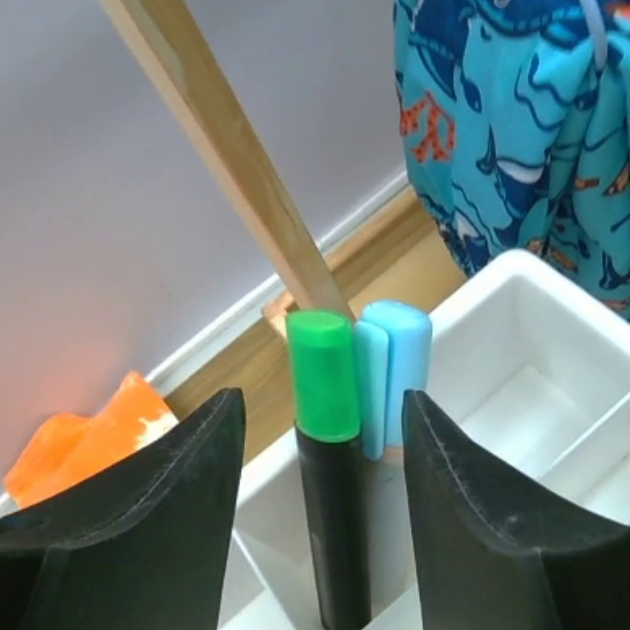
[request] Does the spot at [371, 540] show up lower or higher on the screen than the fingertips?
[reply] lower
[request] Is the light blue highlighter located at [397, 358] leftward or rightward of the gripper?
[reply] right
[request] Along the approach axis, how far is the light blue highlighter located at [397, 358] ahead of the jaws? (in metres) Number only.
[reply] 0.027
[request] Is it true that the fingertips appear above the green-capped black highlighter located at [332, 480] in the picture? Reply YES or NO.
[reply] YES
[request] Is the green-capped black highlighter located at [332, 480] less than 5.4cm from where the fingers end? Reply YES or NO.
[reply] YES
